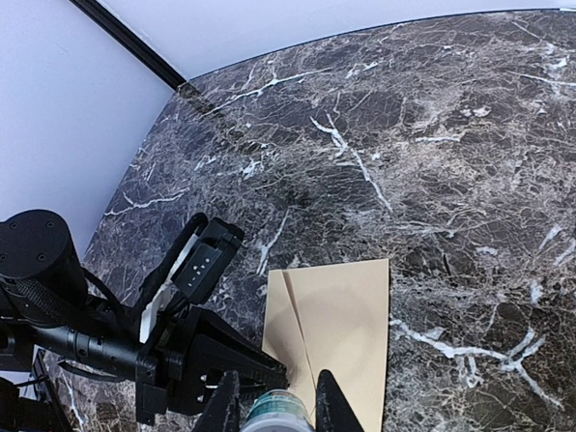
In this photo, of the spot at 348,327 and the spot at 397,90, the one closer to the camera is the spot at 348,327.
In this photo, of the spot at 463,239 and the spot at 284,307, the one closer to the camera is the spot at 463,239.
In this photo, of the spot at 51,169 and the spot at 304,294, the one closer to the camera is the spot at 304,294.
Between the spot at 397,90 and the spot at 292,366, the distance is 28.6 centimeters.
The picture puts the spot at 292,366 at a depth of 24.3 centimeters.
Measured point to point, the spot at 51,169 and the spot at 463,239 are 71.3 centimeters apart.
distance from the spot at 304,294 to the spot at 348,327 is roughly 5.0 centimeters
